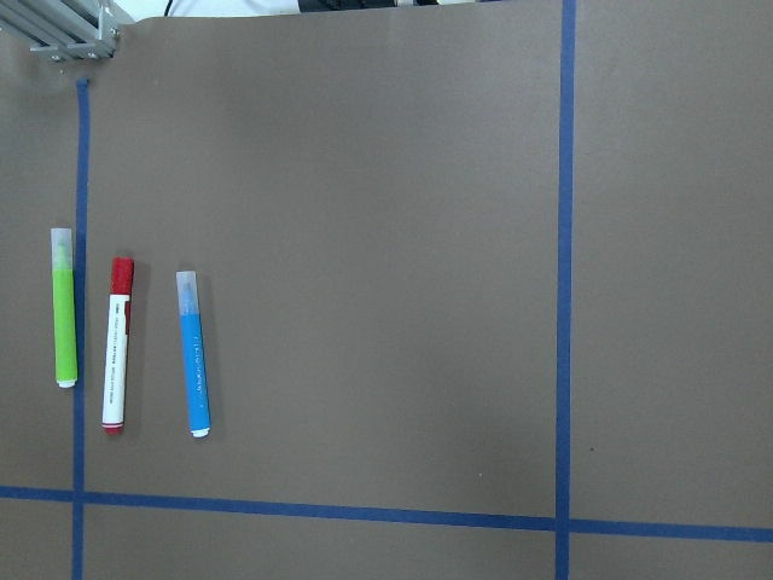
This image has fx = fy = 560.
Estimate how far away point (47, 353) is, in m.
0.478
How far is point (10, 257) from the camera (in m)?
0.485
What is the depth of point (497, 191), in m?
0.431
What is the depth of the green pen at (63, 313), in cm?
47.1
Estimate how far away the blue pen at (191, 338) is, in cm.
44.9
